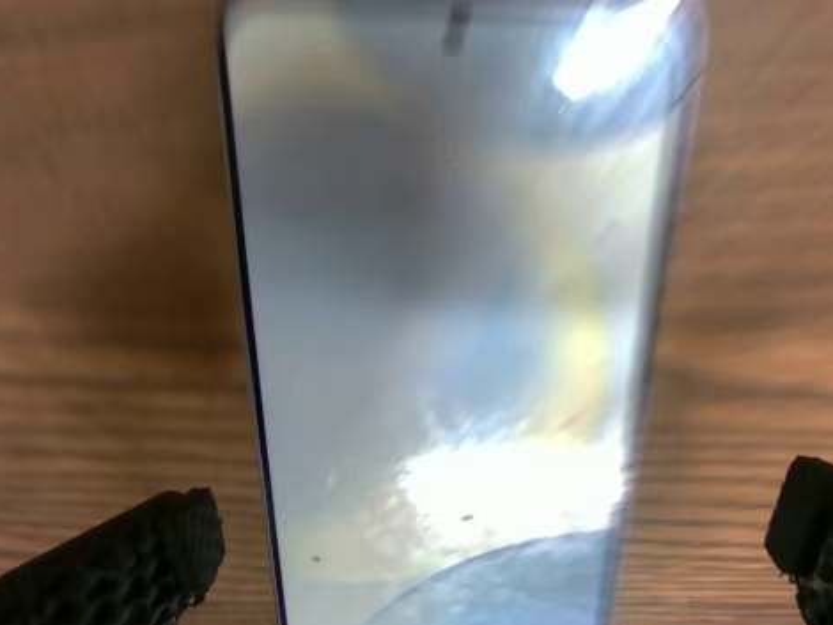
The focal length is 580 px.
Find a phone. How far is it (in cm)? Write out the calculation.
Location: (458, 319)
Edges: (245, 318), (654, 318)
Apparent span = 654 - 245 = 409 px
True span ≈ 7.9 cm
Depth = focal length · true span / apparent span = 580 · 7.9 / 409 = 11.2 cm
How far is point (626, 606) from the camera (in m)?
0.14
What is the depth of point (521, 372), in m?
0.11
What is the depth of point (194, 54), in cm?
9.6
